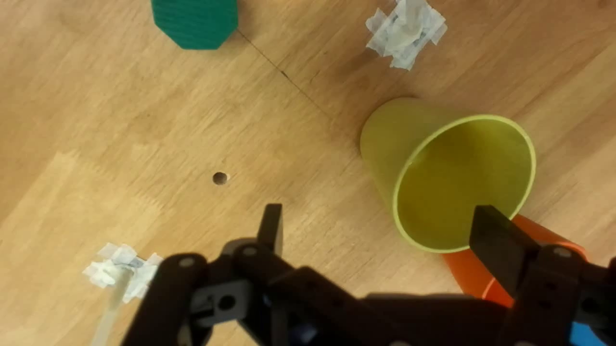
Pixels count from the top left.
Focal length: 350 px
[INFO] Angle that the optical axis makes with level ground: 63°
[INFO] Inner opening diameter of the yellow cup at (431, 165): 7 cm
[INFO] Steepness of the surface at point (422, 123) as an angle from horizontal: 82°
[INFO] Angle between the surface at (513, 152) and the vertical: 19°
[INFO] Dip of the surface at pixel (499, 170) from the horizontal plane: 73°
